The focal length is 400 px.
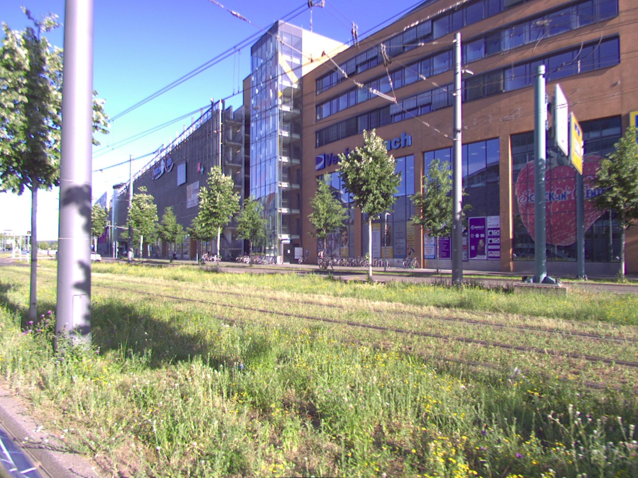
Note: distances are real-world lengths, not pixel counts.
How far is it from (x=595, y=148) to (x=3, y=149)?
36513 millimetres

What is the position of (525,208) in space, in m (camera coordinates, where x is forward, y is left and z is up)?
(30.41, -15.62, 2.24)

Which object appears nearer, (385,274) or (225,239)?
(385,274)

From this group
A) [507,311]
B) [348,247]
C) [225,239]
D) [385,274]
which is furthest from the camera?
[225,239]

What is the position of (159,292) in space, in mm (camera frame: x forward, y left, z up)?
(15619, 6324, -2079)

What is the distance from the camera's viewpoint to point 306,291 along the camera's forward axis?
15.4 meters

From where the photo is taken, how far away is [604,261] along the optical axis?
1071 inches

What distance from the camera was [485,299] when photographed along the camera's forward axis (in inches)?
480

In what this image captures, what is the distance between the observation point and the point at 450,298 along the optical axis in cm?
1217

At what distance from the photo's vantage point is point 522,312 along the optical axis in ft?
34.9

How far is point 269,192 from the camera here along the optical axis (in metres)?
50.0

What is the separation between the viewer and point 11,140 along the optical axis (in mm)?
7176

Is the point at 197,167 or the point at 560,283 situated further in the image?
the point at 197,167

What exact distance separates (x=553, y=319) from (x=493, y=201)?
977 inches

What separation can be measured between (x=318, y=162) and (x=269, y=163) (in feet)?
21.8

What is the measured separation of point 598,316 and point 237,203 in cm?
1983

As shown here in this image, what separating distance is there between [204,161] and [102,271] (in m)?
41.0

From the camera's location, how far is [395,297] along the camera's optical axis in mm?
13299

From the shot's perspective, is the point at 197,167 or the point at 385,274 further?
the point at 197,167

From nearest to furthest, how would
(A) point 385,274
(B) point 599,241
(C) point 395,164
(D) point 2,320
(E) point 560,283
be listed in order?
(D) point 2,320
(E) point 560,283
(C) point 395,164
(A) point 385,274
(B) point 599,241

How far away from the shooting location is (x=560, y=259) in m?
33.3

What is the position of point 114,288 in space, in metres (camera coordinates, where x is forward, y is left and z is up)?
(17.45, 9.06, -2.11)

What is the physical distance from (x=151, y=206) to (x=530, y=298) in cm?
2837
